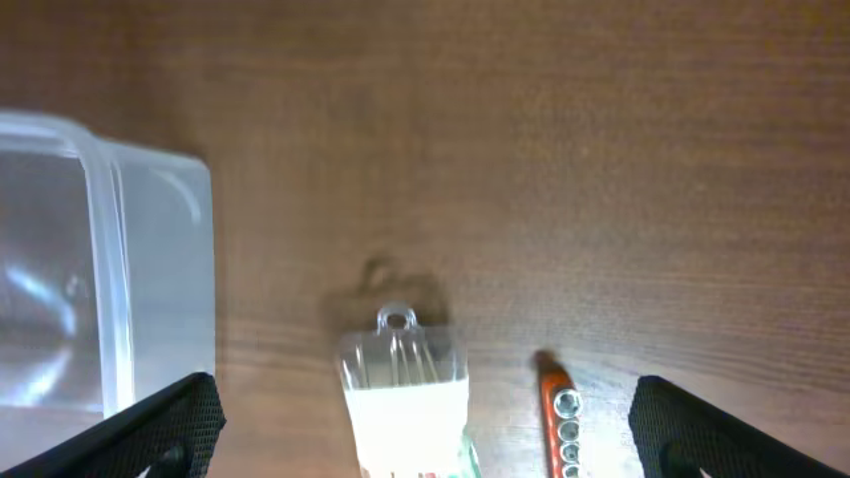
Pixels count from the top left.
Is the container at 108,280 still farther away than 30 mm along the line the tool tip is pointing?
a. Yes
b. No
Answer: a.
so is the container at 108,280 left of the tool tip or what
a. No
b. Yes
Answer: b.
